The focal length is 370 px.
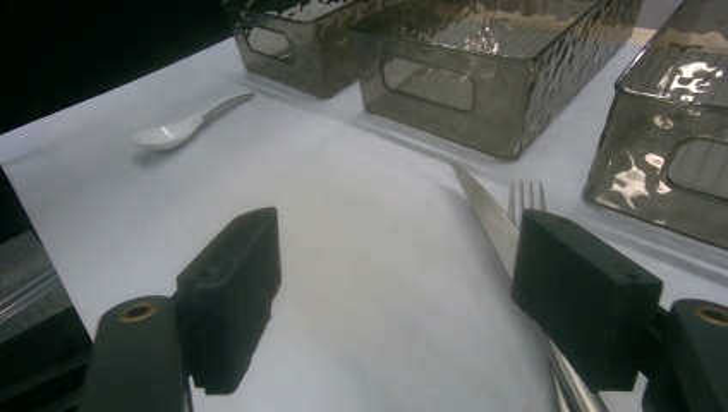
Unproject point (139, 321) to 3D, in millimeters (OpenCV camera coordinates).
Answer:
(-38, 20, 63)

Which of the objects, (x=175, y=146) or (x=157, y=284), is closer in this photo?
(x=157, y=284)

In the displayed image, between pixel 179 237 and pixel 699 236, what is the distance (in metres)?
0.318

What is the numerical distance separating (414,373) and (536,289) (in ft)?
0.342

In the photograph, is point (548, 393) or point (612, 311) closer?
point (612, 311)

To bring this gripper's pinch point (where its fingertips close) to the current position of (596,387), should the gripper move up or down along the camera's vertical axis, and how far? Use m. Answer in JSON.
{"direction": "down", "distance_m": 0.029}

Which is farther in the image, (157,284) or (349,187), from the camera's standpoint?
(349,187)

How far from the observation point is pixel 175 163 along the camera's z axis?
1.090 feet

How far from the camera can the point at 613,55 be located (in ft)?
1.180

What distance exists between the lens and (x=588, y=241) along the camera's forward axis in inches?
3.17

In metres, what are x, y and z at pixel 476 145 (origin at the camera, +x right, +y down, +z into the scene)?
(0.085, -0.046, 0.280)

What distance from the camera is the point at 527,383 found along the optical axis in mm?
165

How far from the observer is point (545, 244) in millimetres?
87

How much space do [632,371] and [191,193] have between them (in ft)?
0.981

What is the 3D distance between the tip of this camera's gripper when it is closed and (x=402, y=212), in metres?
0.140

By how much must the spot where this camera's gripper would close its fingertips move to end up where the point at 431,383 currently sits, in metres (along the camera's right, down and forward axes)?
(0.023, 0.075, 0.059)

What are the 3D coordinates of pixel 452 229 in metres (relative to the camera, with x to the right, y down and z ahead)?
(0.056, 0.015, 0.235)

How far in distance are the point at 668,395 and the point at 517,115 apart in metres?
0.211

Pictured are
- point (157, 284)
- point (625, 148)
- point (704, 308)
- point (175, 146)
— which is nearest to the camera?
point (704, 308)

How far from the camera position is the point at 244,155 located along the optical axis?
32.6 cm

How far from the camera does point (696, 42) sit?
1.132 ft

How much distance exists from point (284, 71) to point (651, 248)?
34.8 cm

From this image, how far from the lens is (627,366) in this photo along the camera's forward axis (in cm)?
7.0

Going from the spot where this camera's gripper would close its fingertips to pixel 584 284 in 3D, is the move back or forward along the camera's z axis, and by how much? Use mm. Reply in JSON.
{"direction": "back", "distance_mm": 38}

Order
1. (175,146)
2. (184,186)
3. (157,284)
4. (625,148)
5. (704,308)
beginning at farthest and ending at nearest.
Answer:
1. (175,146)
2. (184,186)
3. (157,284)
4. (625,148)
5. (704,308)

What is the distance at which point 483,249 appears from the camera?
0.723ft
